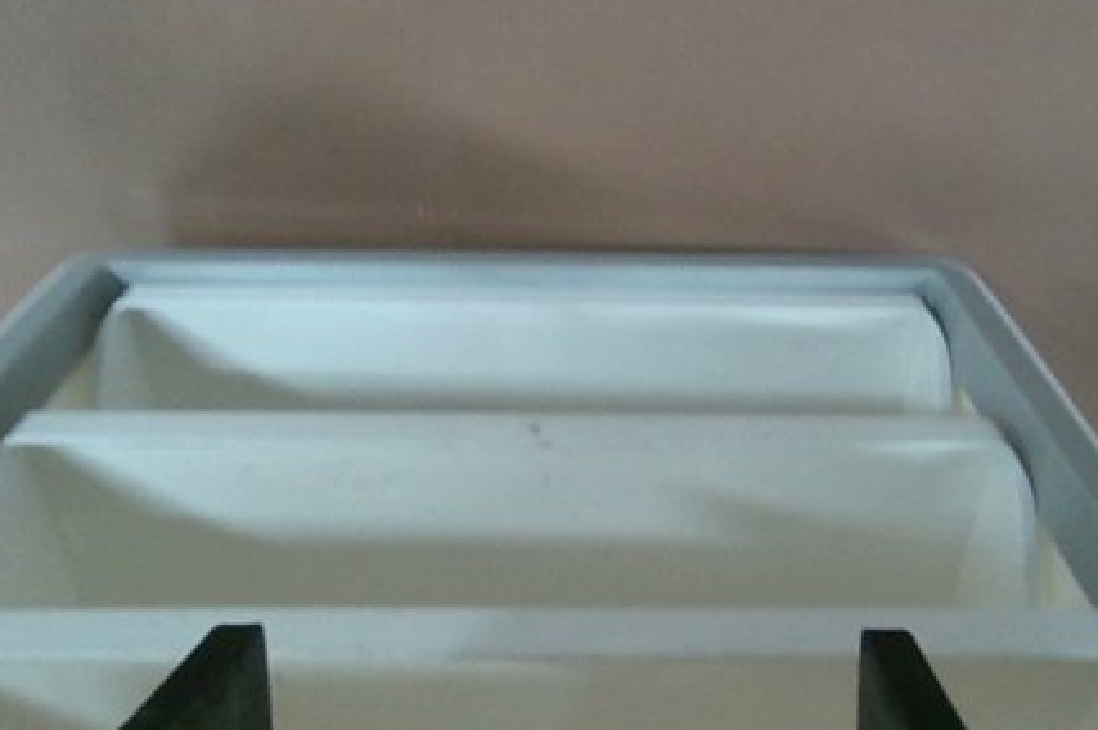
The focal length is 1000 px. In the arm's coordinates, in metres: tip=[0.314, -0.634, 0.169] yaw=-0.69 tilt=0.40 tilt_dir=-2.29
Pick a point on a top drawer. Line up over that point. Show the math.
Top drawer: at (549, 649)
Going straight down, the gripper lands at: (602, 242)
Gap right in the picture ≈ -0.006 m
Gap up in the picture ≈ -0.014 m
Picture right, in the arm's axes = (cos(yaw), sin(yaw)) = (cos(-0.69), sin(-0.69)) = (0.771, -0.637)
Picture up, in the arm's axes = (-sin(yaw), cos(yaw)) = (0.637, 0.771)
Move = gap right × picture right + gap up × picture up = -0.006 × (0.771, -0.637) + (-0.014) × (0.637, 0.771) = (-0.014, -0.007) m
New position = tip + move = (0.314, -0.634) + (-0.014, -0.007) = (0.300, -0.641) m
Distance to move = √((-0.014)² + (-0.007)²) = 0.016 m
Lined up before the move (within 0.02 m)? 0.016 < 0.02, so yes
